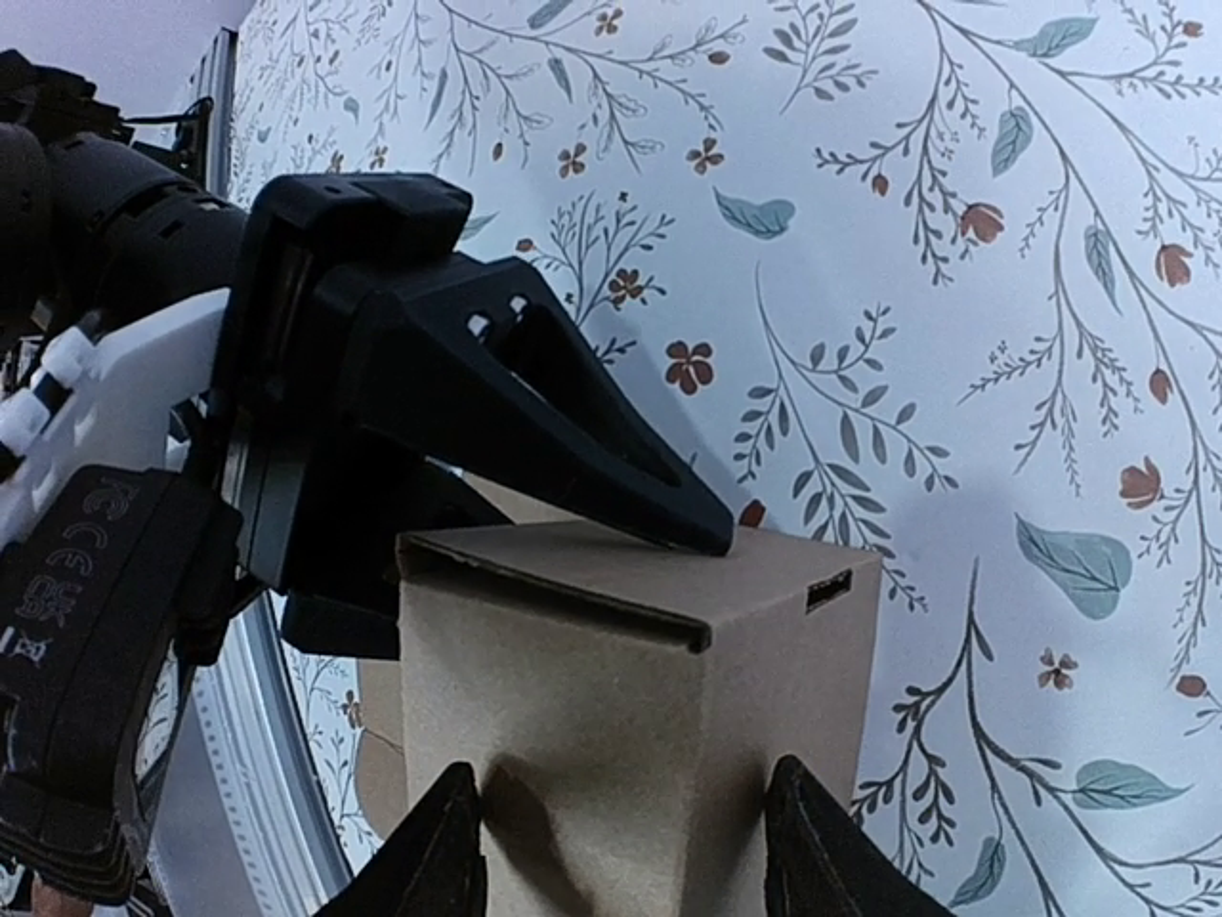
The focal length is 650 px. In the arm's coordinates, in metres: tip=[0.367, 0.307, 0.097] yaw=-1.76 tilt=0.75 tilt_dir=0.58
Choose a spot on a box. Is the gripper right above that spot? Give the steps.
Box: pixel (621, 682)
Spot straight below the gripper: (621, 790)
Error right in the picture ≈ 0.009 m
Error up in the picture ≈ 0.023 m
Picture right, in the arm's axes = (cos(yaw), sin(yaw)) = (cos(-1.76), sin(-1.76)) = (-0.188, -0.982)
Picture up, in the arm's axes = (-sin(yaw), cos(yaw)) = (0.982, -0.188)
Move = error right × picture right + error up × picture up = 0.009 × (-0.188, -0.982) + 0.023 × (0.982, -0.188) = (0.021, -0.013) m
New position = tip + move = (0.367, 0.307) + (0.021, -0.013) = (0.388, 0.294) m
Distance to move = √(0.021² + (-0.013)²) = 0.025 m
Lined up (within 0.02 m)? 0.025 ≥ 0.02, so no
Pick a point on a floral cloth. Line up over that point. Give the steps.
Floral cloth: pixel (888, 249)
Spot straight below the gripper: (621, 790)
Error right in the picture ≈ 0.032 m
Error up in the picture ≈ 0.111 m
Picture right, in the arm's axes = (cos(yaw), sin(yaw)) = (cos(-1.76), sin(-1.76)) = (-0.188, -0.982)
Picture up, in the arm's axes = (-sin(yaw), cos(yaw)) = (0.982, -0.188)
Move = error right × picture right + error up × picture up = 0.032 × (-0.188, -0.982) + 0.111 × (0.982, -0.188) = (0.103, -0.052) m
New position = tip + move = (0.367, 0.307) + (0.103, -0.052) = (0.470, 0.255) m
Distance to move = √(0.103² + (-0.052)²) = 0.115 m
Lined up before the move (within 0.02 m)? 0.115 ≥ 0.02, so no
